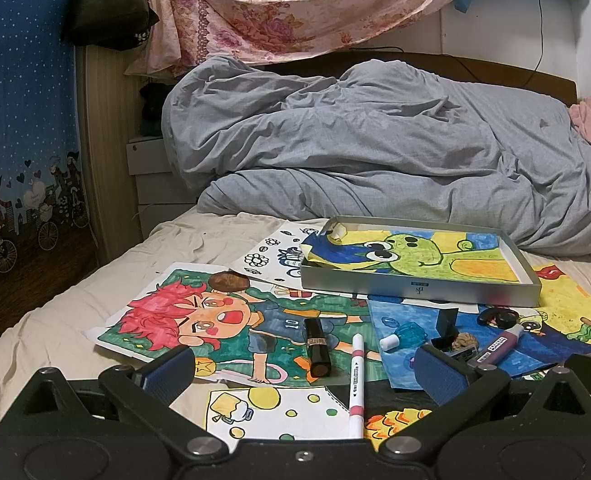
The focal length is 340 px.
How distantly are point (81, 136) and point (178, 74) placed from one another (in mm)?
437

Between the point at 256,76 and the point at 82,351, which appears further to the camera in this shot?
the point at 256,76

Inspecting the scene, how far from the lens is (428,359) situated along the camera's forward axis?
121 millimetres

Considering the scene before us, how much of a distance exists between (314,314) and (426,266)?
22.4 cm

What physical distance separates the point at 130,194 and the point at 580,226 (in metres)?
1.457

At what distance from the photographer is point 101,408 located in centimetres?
7.8

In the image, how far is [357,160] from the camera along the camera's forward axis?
723mm

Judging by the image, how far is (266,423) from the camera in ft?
0.819

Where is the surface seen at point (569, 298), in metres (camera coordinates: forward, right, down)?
(0.385, 0.414, 0.080)

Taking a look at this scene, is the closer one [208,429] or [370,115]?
[208,429]

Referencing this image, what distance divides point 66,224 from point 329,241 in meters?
0.881

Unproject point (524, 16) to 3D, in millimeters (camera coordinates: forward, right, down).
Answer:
(1031, 1027, -1061)

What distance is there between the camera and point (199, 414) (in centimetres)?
25.8

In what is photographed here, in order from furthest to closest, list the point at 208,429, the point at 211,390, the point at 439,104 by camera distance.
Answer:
the point at 439,104, the point at 211,390, the point at 208,429

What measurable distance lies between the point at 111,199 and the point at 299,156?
32.29 inches

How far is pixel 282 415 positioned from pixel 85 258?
107.7 cm

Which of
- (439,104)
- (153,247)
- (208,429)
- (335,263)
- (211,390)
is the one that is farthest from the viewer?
(439,104)

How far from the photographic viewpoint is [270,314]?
422mm

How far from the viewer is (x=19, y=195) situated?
0.718 metres

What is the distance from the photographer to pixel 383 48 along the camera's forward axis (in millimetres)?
1266

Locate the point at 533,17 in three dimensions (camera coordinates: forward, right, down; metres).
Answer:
(1.019, 1.071, -1.063)

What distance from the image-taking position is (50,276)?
0.858 metres

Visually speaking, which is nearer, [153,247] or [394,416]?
[394,416]
